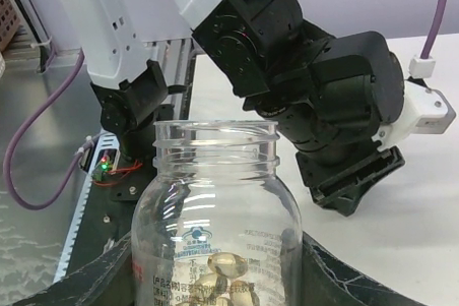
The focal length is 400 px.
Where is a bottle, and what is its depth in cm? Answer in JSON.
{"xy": [216, 227], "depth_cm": 10.0}
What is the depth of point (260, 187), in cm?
10.6
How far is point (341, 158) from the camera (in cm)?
38.7
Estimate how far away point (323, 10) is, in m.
0.73
